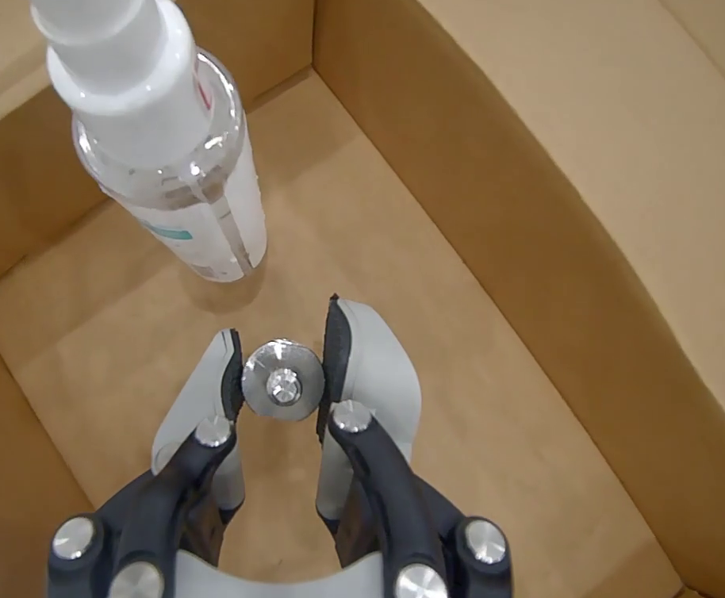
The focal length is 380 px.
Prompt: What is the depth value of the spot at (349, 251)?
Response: From the lens, the spot at (349, 251) is about 7.2 inches away.

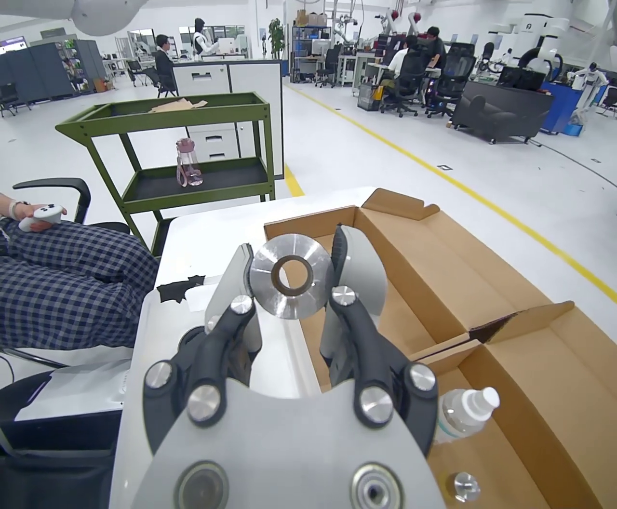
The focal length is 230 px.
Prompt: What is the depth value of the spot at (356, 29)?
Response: From the lens, the spot at (356, 29) is about 198.1 inches away.

